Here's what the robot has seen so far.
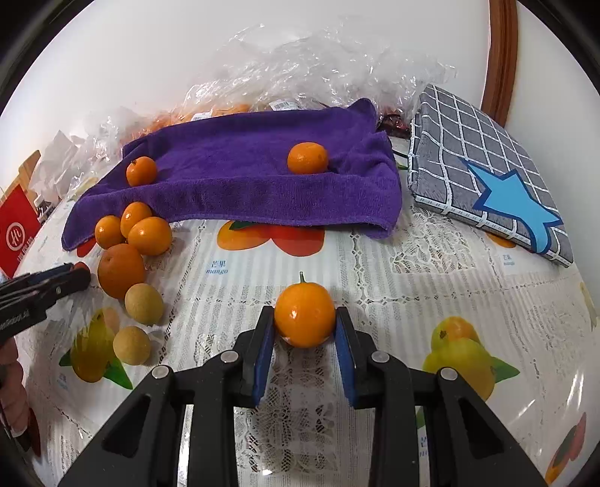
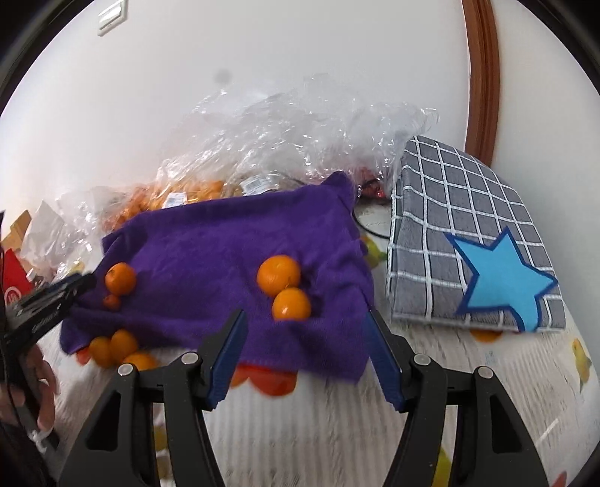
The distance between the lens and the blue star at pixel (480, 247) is 21.3 cm.
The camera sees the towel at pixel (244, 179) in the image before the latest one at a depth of 16.2 cm.
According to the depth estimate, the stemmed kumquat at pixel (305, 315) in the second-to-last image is 9.9 cm from the camera.
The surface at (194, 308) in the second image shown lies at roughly 21.1 cm from the camera.
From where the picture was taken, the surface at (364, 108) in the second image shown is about 24.7 cm away.
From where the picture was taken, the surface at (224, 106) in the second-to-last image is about 33.8 cm away.
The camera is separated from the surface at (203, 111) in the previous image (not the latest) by 34.9 cm.
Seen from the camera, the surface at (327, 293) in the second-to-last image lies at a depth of 11.0 cm.
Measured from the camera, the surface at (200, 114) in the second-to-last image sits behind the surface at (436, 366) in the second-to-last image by 24.0 cm.
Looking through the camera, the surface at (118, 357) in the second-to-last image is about 9.6 cm away.
